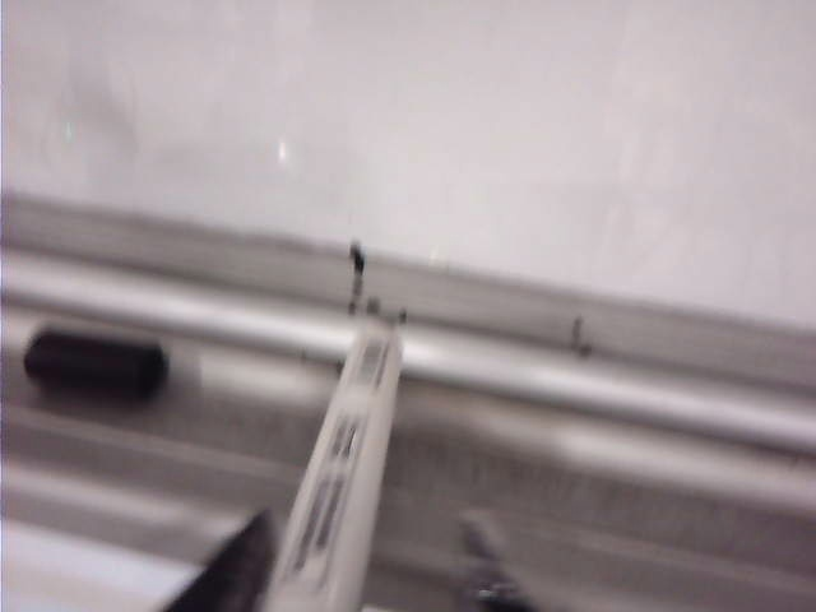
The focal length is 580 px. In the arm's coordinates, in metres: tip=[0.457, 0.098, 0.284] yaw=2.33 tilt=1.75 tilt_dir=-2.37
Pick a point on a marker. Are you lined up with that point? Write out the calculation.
Marker: at (346, 473)
Where the gripper would land if lowered vertically: (361, 529)
Gap right in the picture ≈ -0.005 m
Gap up in the picture ≈ 0.013 m
Picture right, in the arm's axes = (cos(yaw), sin(yaw)) = (cos(2.33), sin(2.33)) = (-0.688, 0.725)
Picture up, in the arm's axes = (-sin(yaw), cos(yaw)) = (-0.725, -0.688)
Move = gap right × picture right + gap up × picture up = -0.005 × (-0.688, 0.725) + 0.013 × (-0.725, -0.688) = (-0.006, -0.013) m
Target = tip + move = (0.457, 0.098) + (-0.006, -0.013) = (0.451, 0.085) m
Length of the move = √((-0.006)² + (-0.013)²) = 0.014 m
Lined up (within 0.02 m)? 0.014 < 0.02, so yes
